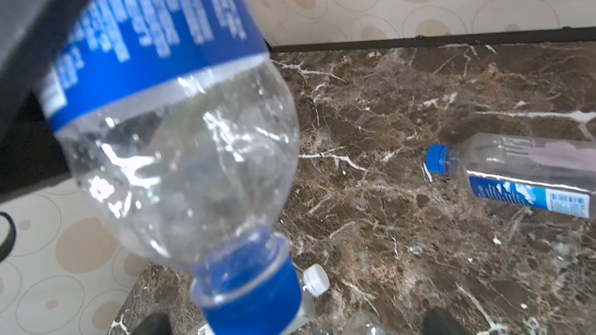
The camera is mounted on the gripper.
If you stood in front of the camera, facing it, which way, left or right, would you turn your head to look straight at the blue-capped bottle at pixel (537,177)? Answer: left
If a robot asked for the leftmost of the blue-capped bottle at pixel (537,177) and the blue-labelled bottle at pixel (175,96) picked the blue-capped bottle at pixel (537,177), did it make a mistake? Answer: yes
To set a cup down as far from the blue-labelled bottle at pixel (175,96) as possible, which side of the image should it go on, left or right? Answer: right
If a sonar at the camera pinged, whose echo would come back last, the blue-labelled bottle at pixel (175,96) or the blue-capped bottle at pixel (537,177)? Answer: the blue-capped bottle
A time-of-flight sensor at the camera times light round trips. Which gives the shorter round trip: the blue-capped bottle at pixel (537,177) or the blue-labelled bottle at pixel (175,96)? Answer: the blue-labelled bottle
